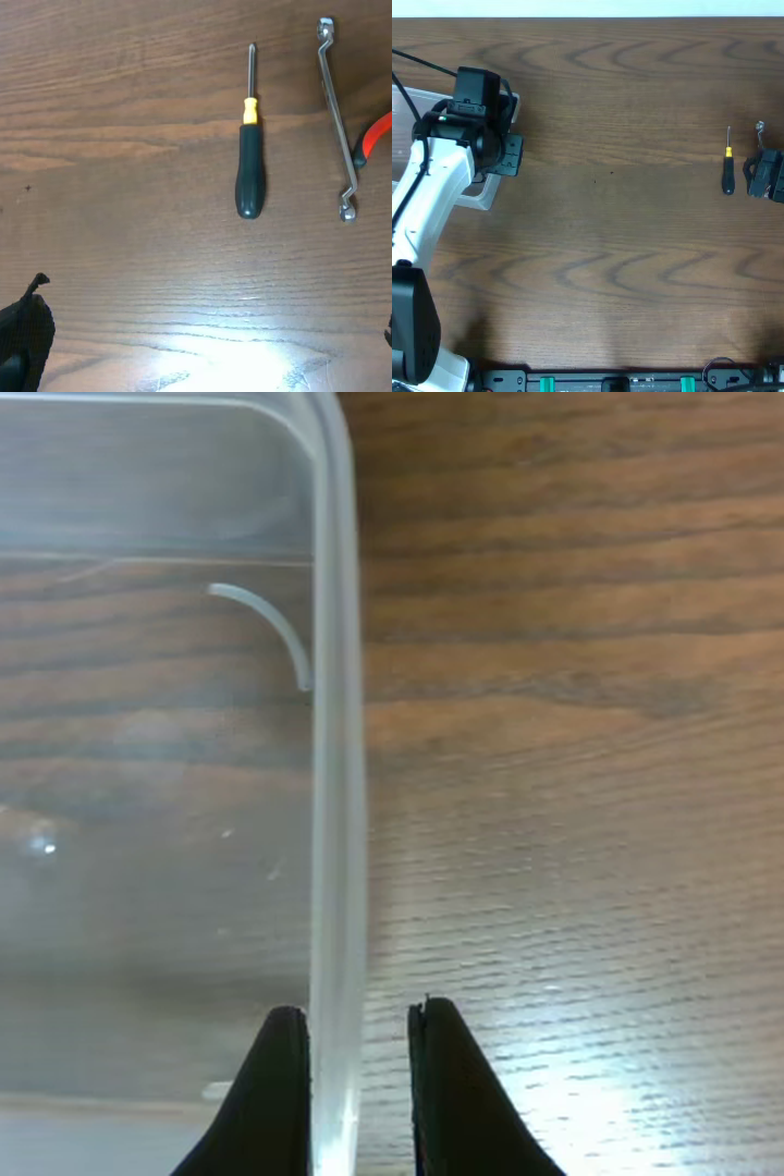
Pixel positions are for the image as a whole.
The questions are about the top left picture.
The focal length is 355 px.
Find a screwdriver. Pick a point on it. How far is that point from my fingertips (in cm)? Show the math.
Where the fingertips would meet: at (217, 324), depth ≈ 9.5 cm
Screwdriver: at (247, 164), depth ≈ 28.3 cm
Forward = object depth − fingertip depth = 28.3 − 9.5 = 18.8 cm
Right of the fingertips ≈ 2.4 cm
Down from the fingertips ≈ -5.9 cm
Total distance = √(forward² + right² + down²) = √(18.8² + 2.4² + (-5.9)²) = 19.8 cm
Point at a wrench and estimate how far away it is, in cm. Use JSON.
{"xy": [336, 120], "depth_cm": 27.9}
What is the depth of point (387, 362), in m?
0.259
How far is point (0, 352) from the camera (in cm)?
7.5
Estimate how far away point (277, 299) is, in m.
0.282
